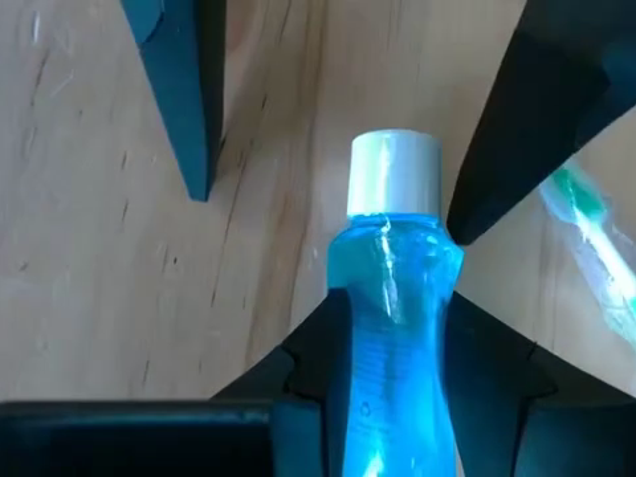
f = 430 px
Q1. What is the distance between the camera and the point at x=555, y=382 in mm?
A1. 60 millimeters

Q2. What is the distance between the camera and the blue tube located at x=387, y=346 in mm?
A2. 90 millimeters

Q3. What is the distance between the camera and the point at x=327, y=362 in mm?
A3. 68 millimeters

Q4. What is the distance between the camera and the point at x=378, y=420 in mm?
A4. 89 millimeters

